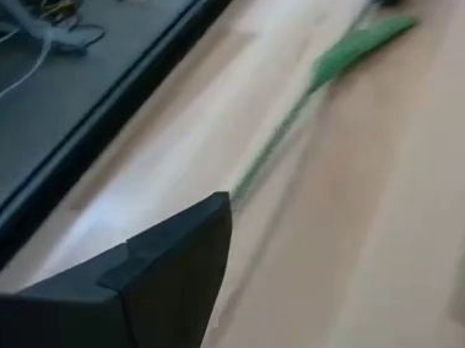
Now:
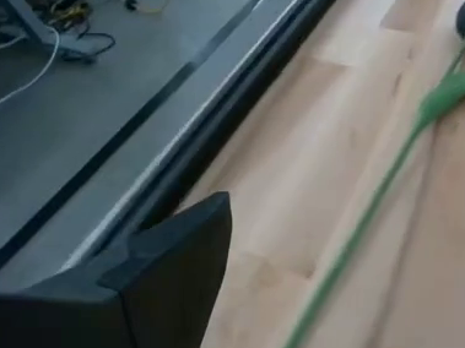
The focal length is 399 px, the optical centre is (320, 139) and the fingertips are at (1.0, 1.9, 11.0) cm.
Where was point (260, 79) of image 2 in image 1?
[168, 52]
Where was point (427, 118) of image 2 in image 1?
[319, 79]
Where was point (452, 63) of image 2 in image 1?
[352, 23]
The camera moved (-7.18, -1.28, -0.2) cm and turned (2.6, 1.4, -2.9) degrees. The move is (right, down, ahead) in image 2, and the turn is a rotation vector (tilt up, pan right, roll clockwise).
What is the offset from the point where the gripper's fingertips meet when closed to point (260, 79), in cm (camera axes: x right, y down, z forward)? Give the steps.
Match in image 1: (168, 52)
Lens distortion: small
With the camera's turn undone = (168, 52) rotated by (-2.6, -1.4, 2.9) degrees = (162, 62)
Disparity in x = 162 - 260 = -98 px
Pixels from centre = 162 - 320 = -158 px
Depth = (focal length * move right - pixels from centre * move ahead) / disparity = (399 * (-7.18) - (-158) * (-0.2)) / (-98) = (-2864.82 - 31.6) / (-98) = -2896.42 / (-98) = 29.6 cm
Right of the camera = (x - centre x) * depth / focal length = (260 - 320) * 29.6 / 399 = -4.5 cm
Down from the camera = (y - centre y) * depth / focal length = (79 - 139) * 29.6 / 399 = -4.5 cm
Offset = (right, down, depth) - fingertips = (-4.5, -4.5, 29.6) - (1.0, 1.9, 11.0) = (-5.5, -6.4, 18.6) cm
Between the fingers? no
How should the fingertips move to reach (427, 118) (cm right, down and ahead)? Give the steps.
Match in image 1: (319, 79)
Lens distortion: small
With the camera's turn undone = (319, 79) rotated by (-2.6, -1.4, 2.9) degrees = (312, 97)
Disparity in x = 312 - 427 = -115 px
Pixels from centre = 312 - 320 = -8 px
Depth = (focal length * move right - pixels from centre * move ahead) / disparity = (399 * (-7.18) - (-8) * (-0.2)) / (-115) = (-2864.82 - 1.6) / (-115) = -2866.42 / (-115) = 24.9 cm
Right of the camera = (x - centre x) * depth / focal length = (427 - 320) * 24.9 / 399 = 6.7 cm
Down from the camera = (y - centre y) * depth / focal length = (118 - 139) * 24.9 / 399 = -1.3 cm
Offset = (right, down, depth) - fingertips = (6.7, -1.3, 24.9) - (1.0, 1.9, 11.0) = (5.7, -3.2, 13.9) cm
Between the fingers? no
